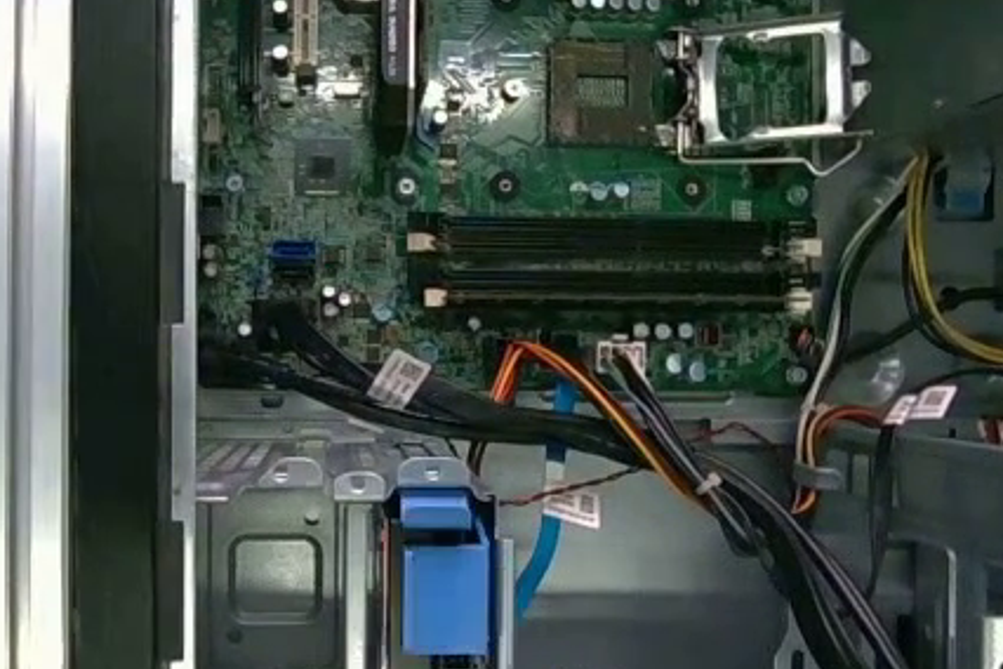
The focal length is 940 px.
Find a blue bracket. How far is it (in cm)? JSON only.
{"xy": [446, 545], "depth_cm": 22.6}
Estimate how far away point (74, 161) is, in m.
0.204
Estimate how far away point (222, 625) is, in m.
0.375
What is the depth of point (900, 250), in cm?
38.0
